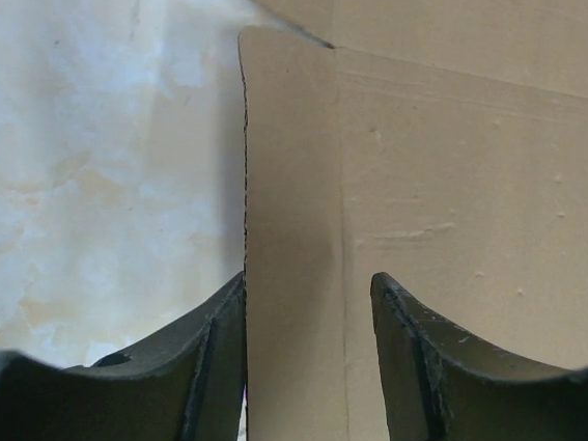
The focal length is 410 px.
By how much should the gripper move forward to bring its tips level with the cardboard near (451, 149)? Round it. 0.08m
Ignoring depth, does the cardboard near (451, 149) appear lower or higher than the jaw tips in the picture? higher
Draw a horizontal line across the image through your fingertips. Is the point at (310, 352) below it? yes
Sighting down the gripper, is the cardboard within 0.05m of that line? no
